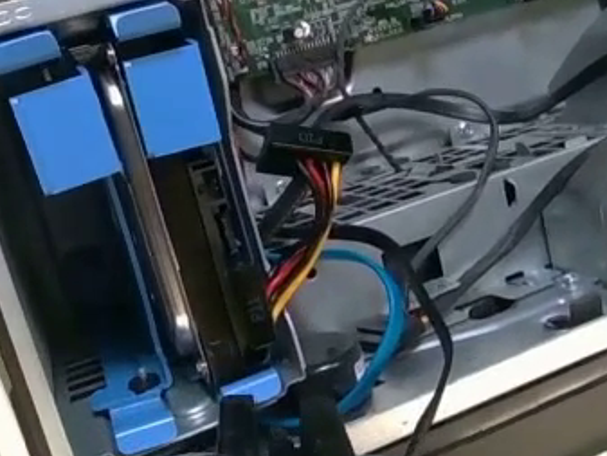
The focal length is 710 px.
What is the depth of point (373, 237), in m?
0.237
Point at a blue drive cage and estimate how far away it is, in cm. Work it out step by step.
Pixel: (92, 114)
Edge pixels: (67, 20), (200, 432)
Apparent size = √((200 − 67)² + (432 − 20)²) = 433 px
Real size ≈ 11.5 cm
Distance = focal length × real size / apparent size = 710 × 11.5 / 433 = 18.9 cm
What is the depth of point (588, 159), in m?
0.251
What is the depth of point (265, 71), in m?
0.331
